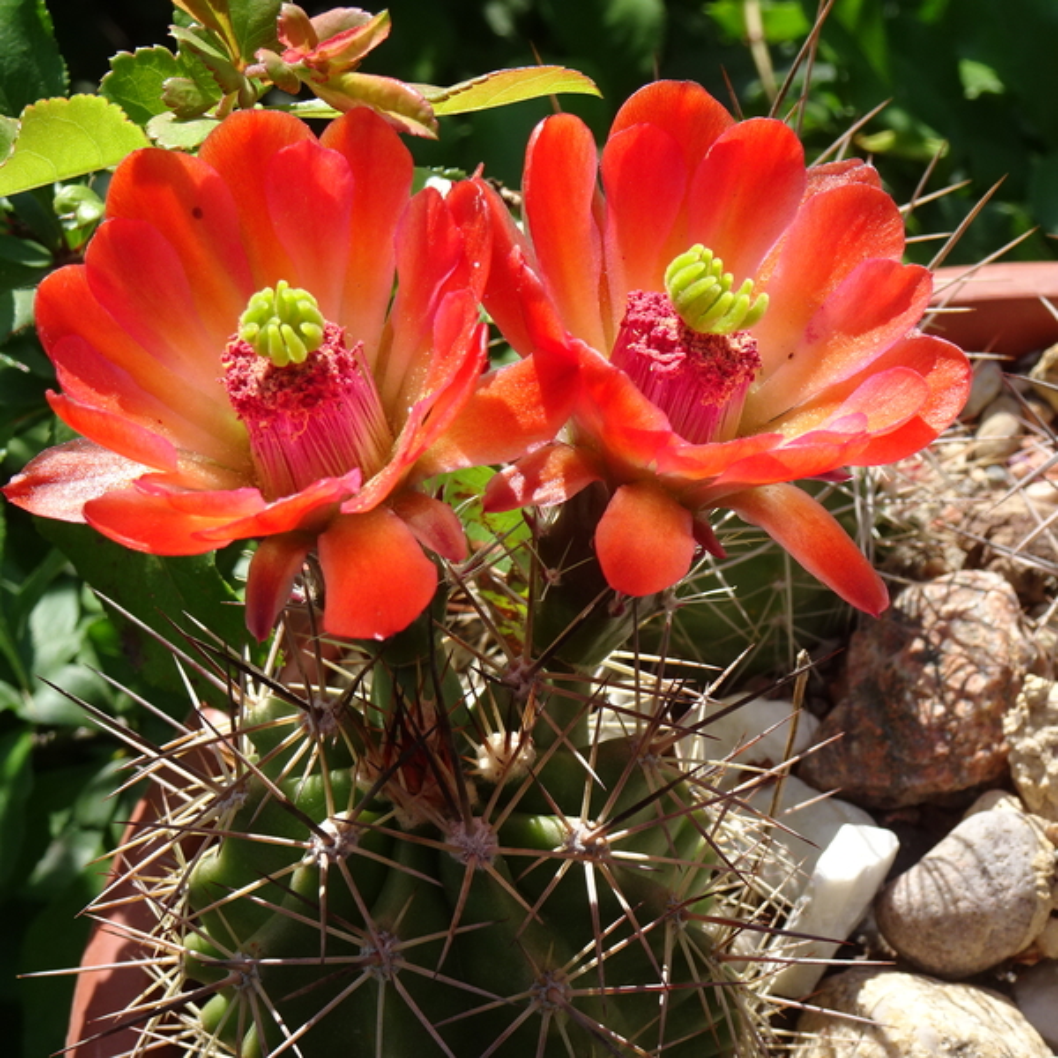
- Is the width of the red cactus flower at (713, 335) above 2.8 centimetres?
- yes
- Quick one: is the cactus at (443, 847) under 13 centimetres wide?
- yes
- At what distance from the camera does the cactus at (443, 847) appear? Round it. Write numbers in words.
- seventeen centimetres
